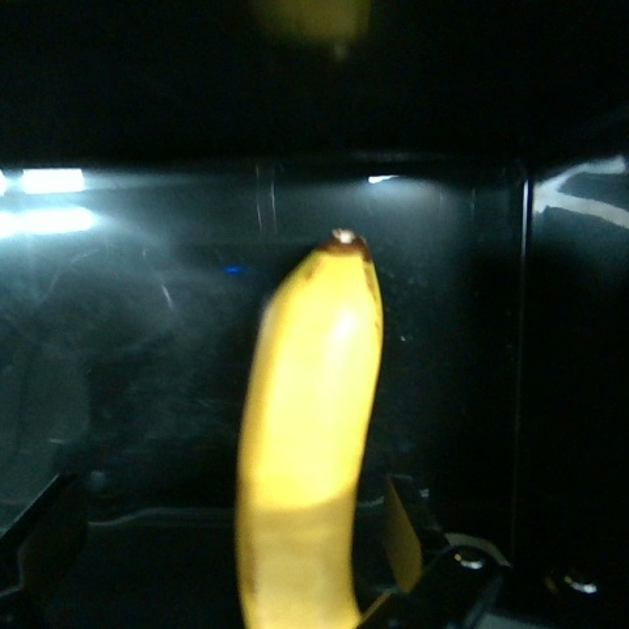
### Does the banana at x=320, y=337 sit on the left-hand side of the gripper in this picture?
No.

